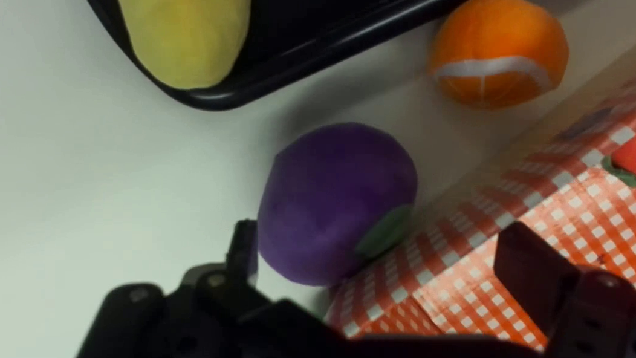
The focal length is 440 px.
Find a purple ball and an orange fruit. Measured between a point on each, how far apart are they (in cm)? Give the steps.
Purple ball: pixel (332, 202), depth ≈ 18.5 cm
Orange fruit: pixel (499, 50), depth ≈ 17.5 cm
Difference in the image plane ≈ 8.9 cm
Depth difference = 18.5 − 17.5 = 1.0 cm
Distance = √(difference in the image plane² + depth difference²) = √(8.9² + 1.0²) = 9.0 cm
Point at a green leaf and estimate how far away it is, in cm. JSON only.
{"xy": [627, 174], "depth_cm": 20.2}
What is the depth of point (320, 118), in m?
0.238
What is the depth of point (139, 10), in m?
0.170
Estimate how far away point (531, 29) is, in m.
0.175
